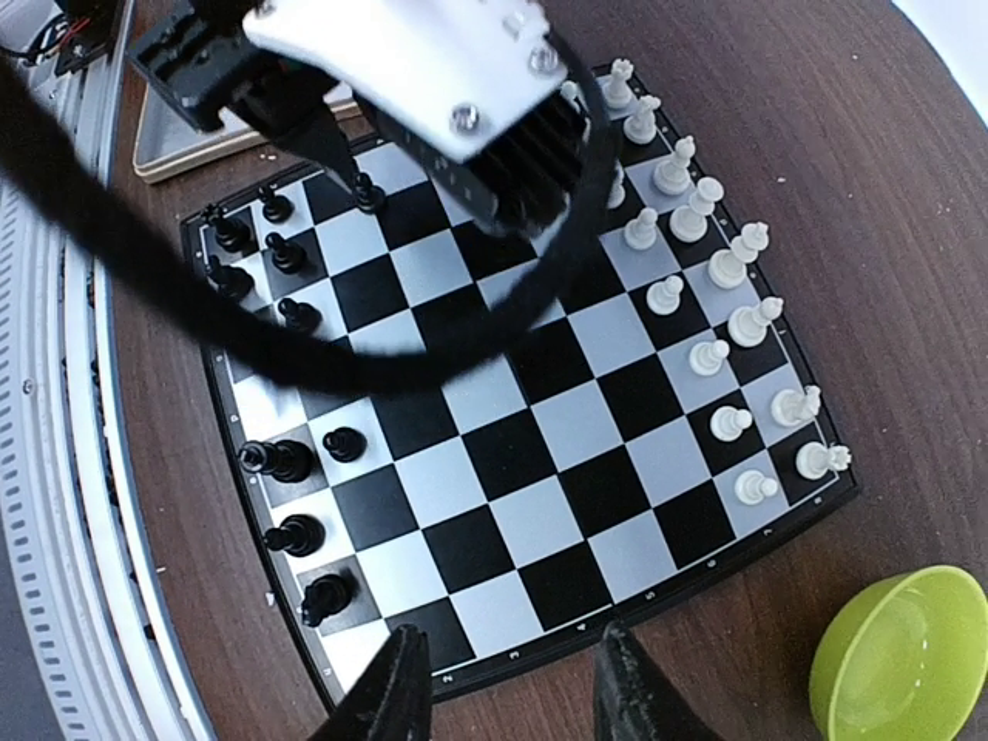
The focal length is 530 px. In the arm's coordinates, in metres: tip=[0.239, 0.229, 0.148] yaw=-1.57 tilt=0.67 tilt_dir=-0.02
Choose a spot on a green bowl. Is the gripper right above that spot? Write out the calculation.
Green bowl: pixel (900, 663)
Spot straight below the gripper: (506, 569)
Error right in the picture ≈ 0.216 m
Error up in the picture ≈ -0.081 m
Picture right, in the arm's axes = (cos(yaw), sin(yaw)) = (cos(-1.57), sin(-1.57)) = (0.001, -1.000)
Picture up, in the arm's axes = (-sin(yaw), cos(yaw)) = (1.000, 0.001)
Move = error right × picture right + error up × picture up = 0.216 × (0.001, -1.000) + (-0.081) × (1.000, 0.001) = (-0.081, -0.216) m
Target = tip + move = (0.239, 0.229) + (-0.081, -0.216) = (0.158, 0.013) m
Distance to move = √((-0.081)² + (-0.216)²) = 0.231 m
Lined up (within 0.02 m)? 0.231 ≥ 0.02, so no
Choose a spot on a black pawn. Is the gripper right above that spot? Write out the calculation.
Black pawn: pixel (300, 536)
Spot straight below the gripper: (506, 569)
Error right in the picture ≈ -0.088 m
Error up in the picture ≈ 0.013 m
Picture right, in the arm's axes = (cos(yaw), sin(yaw)) = (cos(-1.57), sin(-1.57)) = (0.001, -1.000)
Picture up, in the arm's axes = (-sin(yaw), cos(yaw)) = (1.000, 0.001)
Move = error right × picture right + error up × picture up = -0.088 × (0.001, -1.000) + 0.013 × (1.000, 0.001) = (0.013, 0.088) m
Target = tip + move = (0.239, 0.229) + (0.013, 0.088) = (0.252, 0.317) m
Distance to move = √(0.013² + 0.088²) = 0.089 m
Lined up (within 0.02 m)? 0.089 ≥ 0.02, so no
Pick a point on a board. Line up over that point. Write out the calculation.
Board: pixel (536, 500)
Spot straight below the gripper: (506, 569)
Error right in the picture ≈ 0.013 m
Error up in the picture ≈ 0.030 m
Picture right, in the arm's axes = (cos(yaw), sin(yaw)) = (cos(-1.57), sin(-1.57)) = (0.001, -1.000)
Picture up, in the arm's axes = (-sin(yaw), cos(yaw)) = (1.000, 0.001)
Move = error right × picture right + error up × picture up = 0.013 × (0.001, -1.000) + 0.030 × (1.000, 0.001) = (0.030, -0.013) m
Target = tip + move = (0.239, 0.229) + (0.030, -0.013) = (0.269, 0.216) m
Distance to move = √(0.030² + (-0.013)²) = 0.033 m
Already lined up (within 0.02 m)? 0.033 ≥ 0.02, so no
